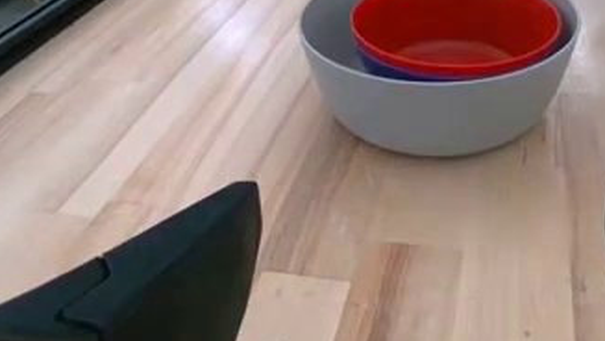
How far must I push the gripper forward so the fingertips line up with the grey bowl @ (433, 95)? Tell me briefly.
Close to 7 inches.
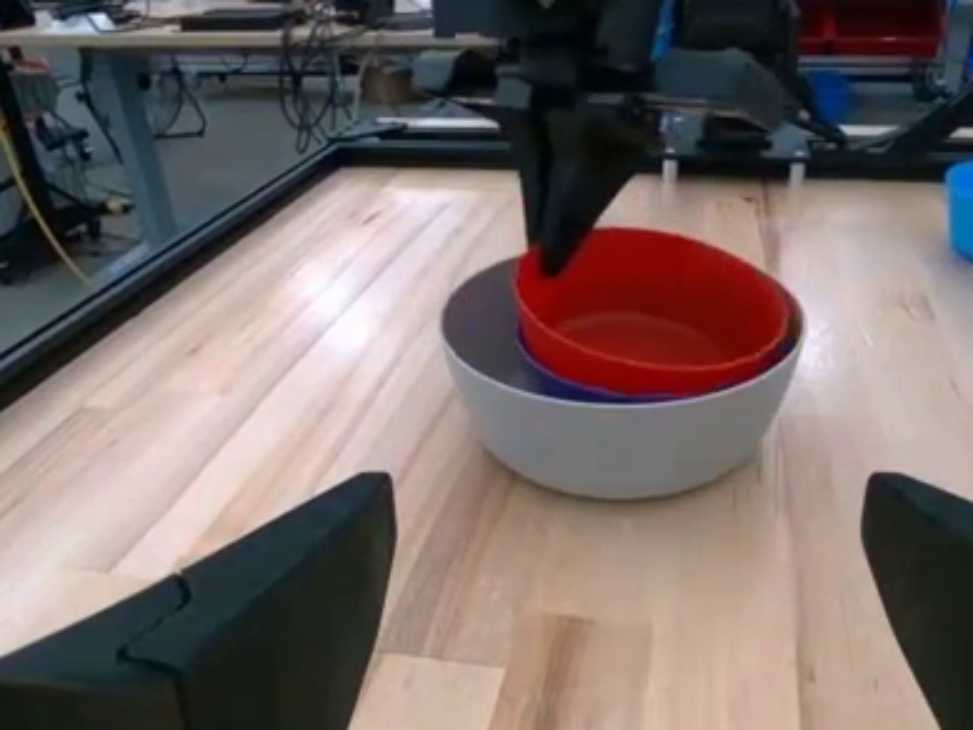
How far must I push the gripper forward so the fingertips line up with the red bowl @ (659, 316)? Tell me briefly.
Close to 11 inches.
